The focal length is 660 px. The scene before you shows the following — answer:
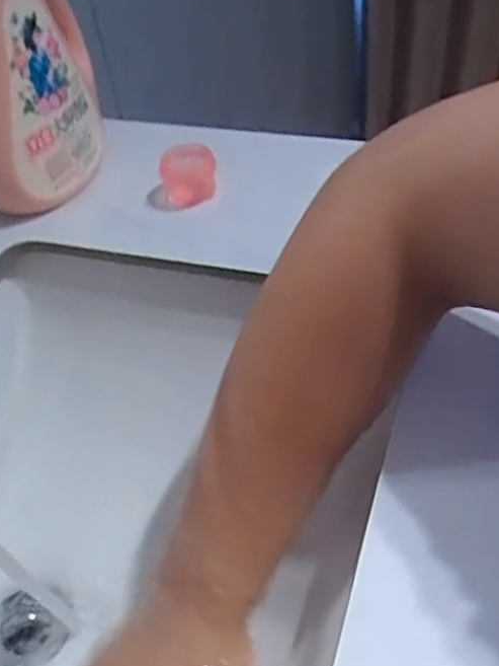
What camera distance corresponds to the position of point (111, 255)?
1.597 feet

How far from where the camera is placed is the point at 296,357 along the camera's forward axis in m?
0.322

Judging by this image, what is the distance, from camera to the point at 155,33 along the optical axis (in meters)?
0.762

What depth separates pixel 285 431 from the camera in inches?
12.75

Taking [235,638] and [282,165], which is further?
[282,165]

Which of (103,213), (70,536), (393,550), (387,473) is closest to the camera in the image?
(393,550)

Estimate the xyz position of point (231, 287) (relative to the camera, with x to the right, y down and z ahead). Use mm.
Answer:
(-12, -30, 464)

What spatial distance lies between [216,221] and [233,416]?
0.674 feet

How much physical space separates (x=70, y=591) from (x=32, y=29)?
1.242 ft

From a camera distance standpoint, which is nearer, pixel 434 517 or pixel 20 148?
pixel 434 517

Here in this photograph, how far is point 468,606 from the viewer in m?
0.268

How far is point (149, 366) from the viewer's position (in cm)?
49.4

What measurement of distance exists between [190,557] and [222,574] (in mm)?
19

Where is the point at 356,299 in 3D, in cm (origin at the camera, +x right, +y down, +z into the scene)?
(4.9, -1.4, 30.4)

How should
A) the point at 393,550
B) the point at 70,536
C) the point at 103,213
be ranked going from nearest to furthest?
the point at 393,550 < the point at 70,536 < the point at 103,213

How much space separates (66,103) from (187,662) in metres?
0.395

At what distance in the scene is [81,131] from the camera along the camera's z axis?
20.87 inches

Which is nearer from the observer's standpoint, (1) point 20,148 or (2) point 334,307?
(2) point 334,307

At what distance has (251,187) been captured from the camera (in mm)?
521

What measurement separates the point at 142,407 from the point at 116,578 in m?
0.123

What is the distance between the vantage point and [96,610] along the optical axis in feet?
1.401

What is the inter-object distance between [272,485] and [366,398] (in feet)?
0.213

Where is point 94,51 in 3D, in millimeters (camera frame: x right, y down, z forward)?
(-180, -326, 820)
